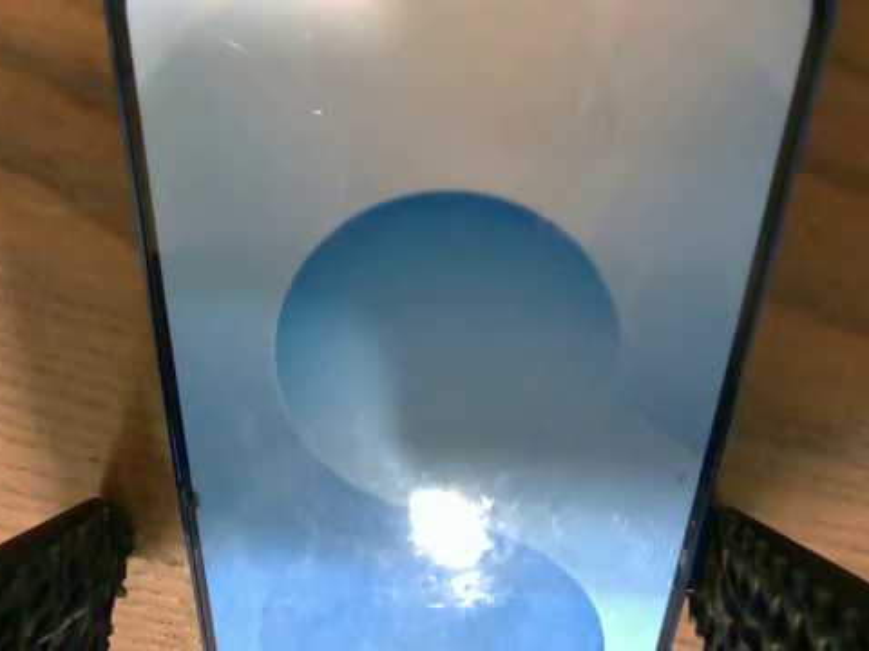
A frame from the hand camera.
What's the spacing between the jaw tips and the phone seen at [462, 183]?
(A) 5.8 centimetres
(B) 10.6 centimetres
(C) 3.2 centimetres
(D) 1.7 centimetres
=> A
